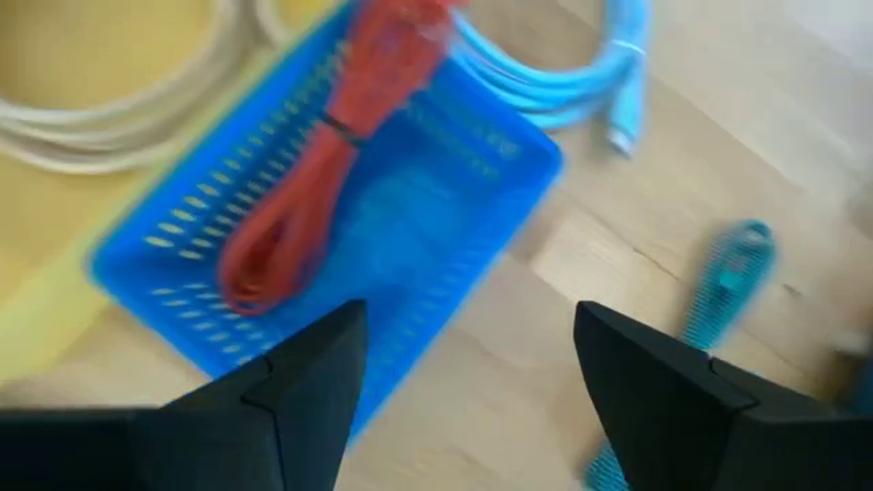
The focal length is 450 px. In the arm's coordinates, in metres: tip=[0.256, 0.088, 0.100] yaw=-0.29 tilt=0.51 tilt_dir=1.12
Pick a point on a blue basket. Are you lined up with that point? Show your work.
Blue basket: pixel (408, 233)
Going straight down, the gripper lands at: (447, 315)
Error right in the picture ≈ -0.013 m
Error up in the picture ≈ 0.041 m
Picture right, in the arm's axes = (cos(yaw), sin(yaw)) = (cos(-0.29), sin(-0.29)) = (0.958, -0.286)
Picture up, in the arm's axes = (-sin(yaw), cos(yaw)) = (0.286, 0.958)
Move = error right × picture right + error up × picture up = -0.013 × (0.958, -0.286) + 0.041 × (0.286, 0.958) = (-0.001, 0.043) m
Target = tip + move = (0.256, 0.088) + (-0.001, 0.043) = (0.255, 0.131) m
Length of the move = √((-0.001)² + 0.043²) = 0.043 m
Lined up (within 0.02 m)? 0.043 ≥ 0.02, so no
